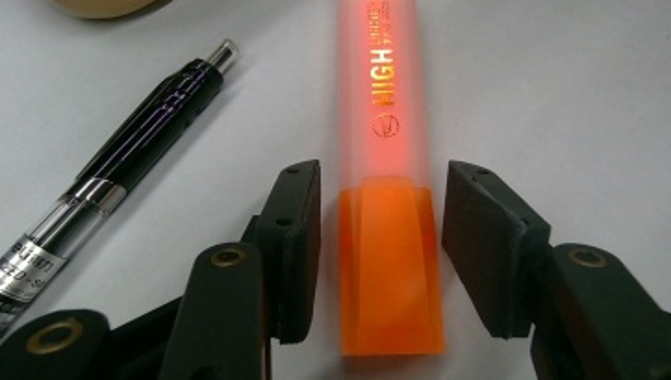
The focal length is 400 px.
In the comparison between the surface at (579,4) and the surface at (662,238), the closer to the camera is the surface at (662,238).
Checking the cap near (390,266) against the surface at (95,145), the one with less depth is the cap near (390,266).
A straight line from the cap near (390,266) to the surface at (95,145) would be 94 millimeters long.
Comparing how far the surface at (651,34) and the surface at (388,184) are from the camera, the nearer is the surface at (388,184).
The range from the camera to the surface at (608,115) is 120 millimeters.
